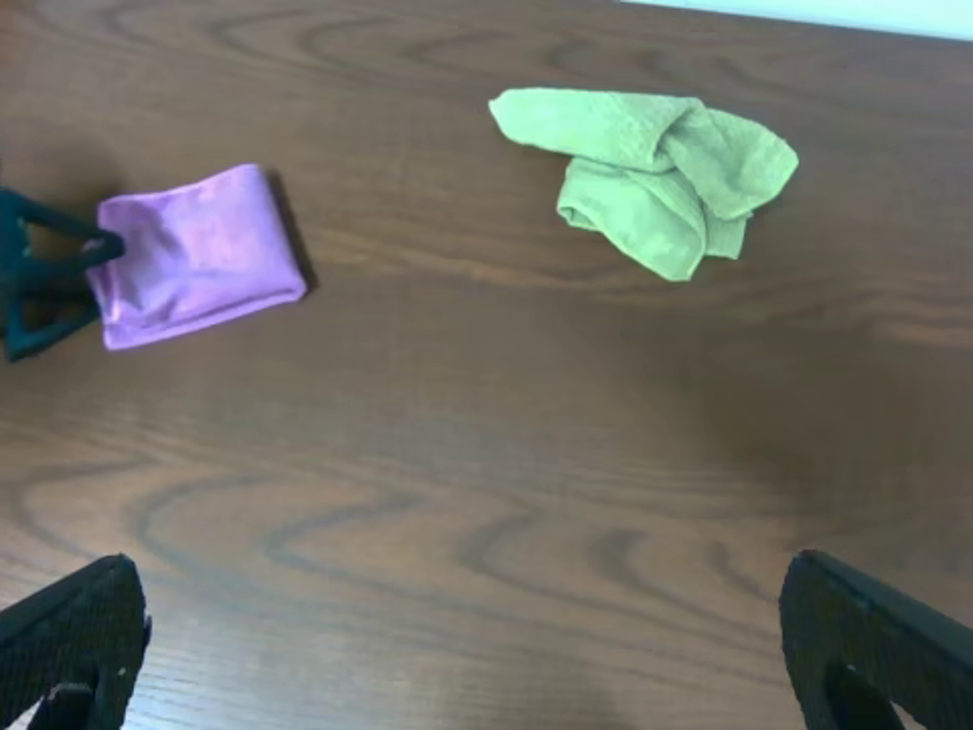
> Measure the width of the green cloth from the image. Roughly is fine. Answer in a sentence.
The breadth of the green cloth is about 5 inches.
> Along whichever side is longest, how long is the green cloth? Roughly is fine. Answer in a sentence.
The actual length of the green cloth is close to 9 inches.
